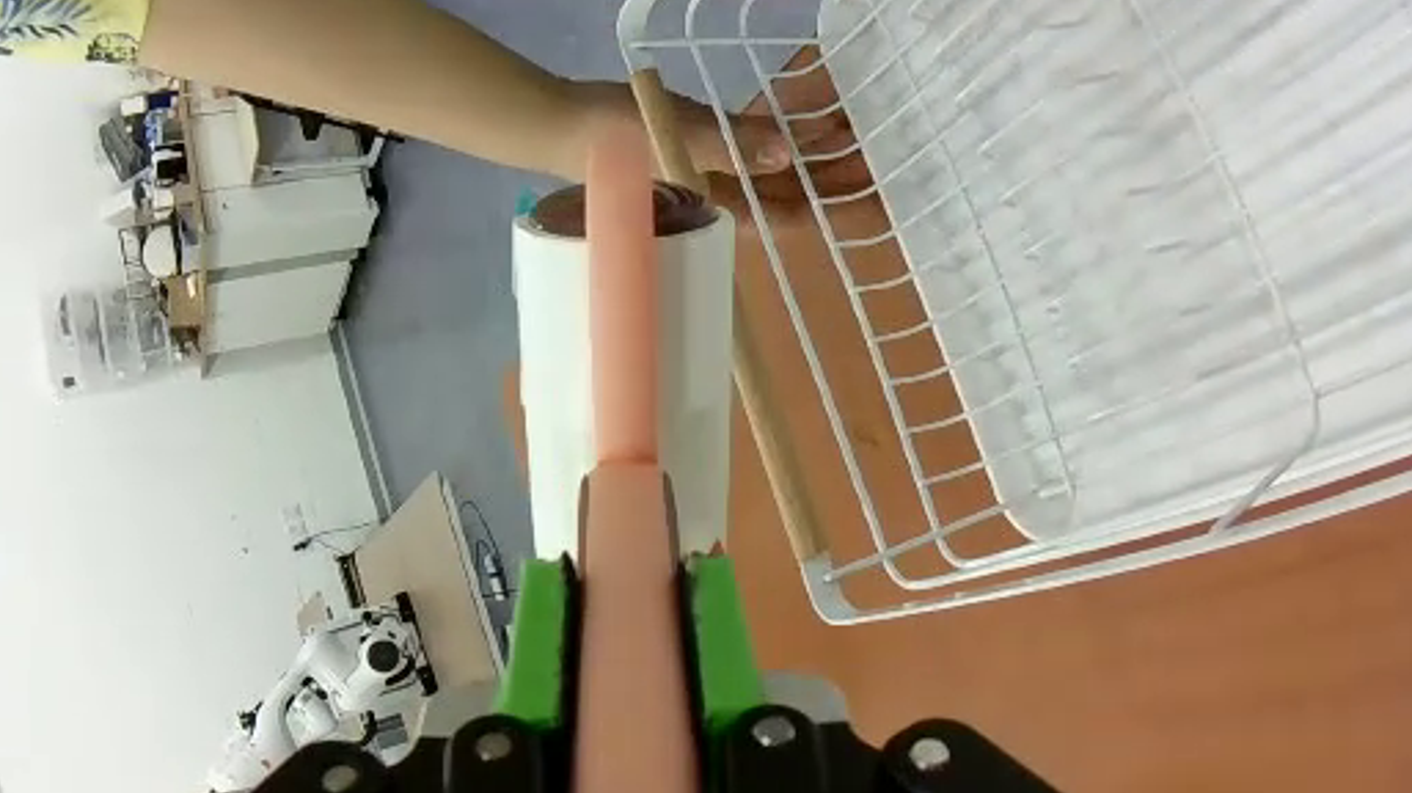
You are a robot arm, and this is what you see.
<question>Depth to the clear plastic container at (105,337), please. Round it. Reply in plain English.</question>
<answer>Seen from the camera, the clear plastic container at (105,337) lies at a depth of 448cm.</answer>
